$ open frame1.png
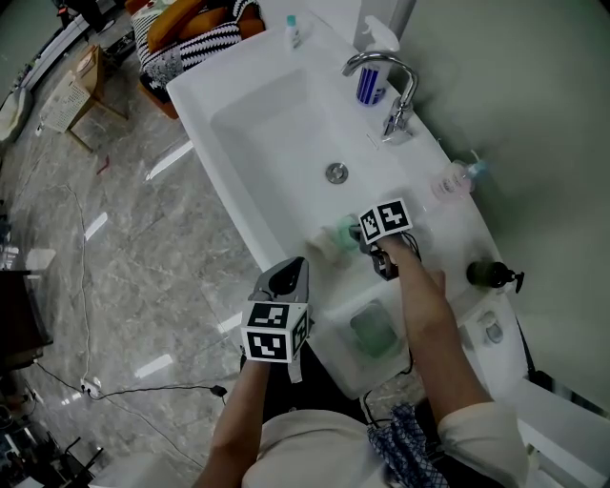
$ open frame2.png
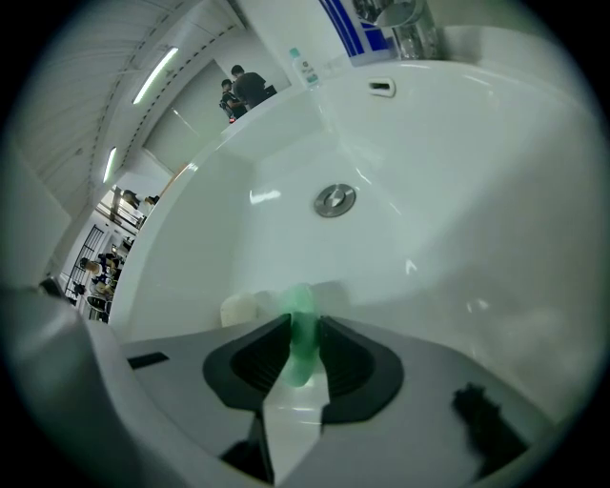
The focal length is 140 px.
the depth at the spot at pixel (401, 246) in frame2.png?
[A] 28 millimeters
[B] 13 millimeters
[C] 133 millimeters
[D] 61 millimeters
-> [C]
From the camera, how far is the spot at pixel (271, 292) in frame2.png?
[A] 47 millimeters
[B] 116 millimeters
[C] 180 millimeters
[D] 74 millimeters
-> [C]
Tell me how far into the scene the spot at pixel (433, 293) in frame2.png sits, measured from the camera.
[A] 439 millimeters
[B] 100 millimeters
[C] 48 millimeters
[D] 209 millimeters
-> [B]
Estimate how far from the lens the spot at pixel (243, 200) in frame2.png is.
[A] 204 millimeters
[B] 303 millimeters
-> [B]
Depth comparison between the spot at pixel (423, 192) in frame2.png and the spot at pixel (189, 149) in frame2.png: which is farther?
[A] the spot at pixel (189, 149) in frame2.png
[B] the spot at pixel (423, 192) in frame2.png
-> [A]
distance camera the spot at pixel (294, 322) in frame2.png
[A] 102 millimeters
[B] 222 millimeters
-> [A]
